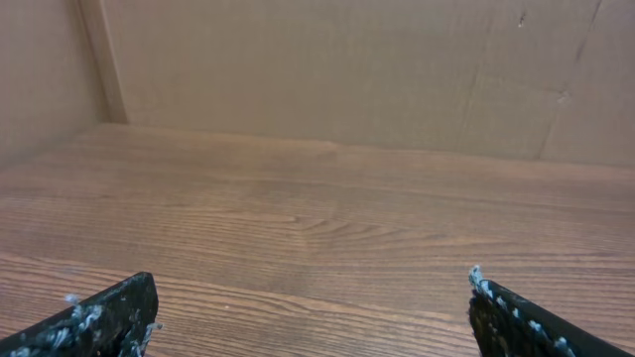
pixel (235,181) camera range: 486 millimetres
additional distance pixel (120,98) beyond pixel (70,228): 279 millimetres
pixel (607,259) range from camera: 359 millimetres
which nearer pixel (587,213) vs pixel (600,128): Pixel (587,213)
pixel (607,259) distance from pixel (587,213): 98 millimetres
estimated depth of pixel (133,227): 385 millimetres
distance pixel (600,128) to pixel (120,98): 903 millimetres
3D distance between pixel (133,227) and pixel (235,181): 150 millimetres
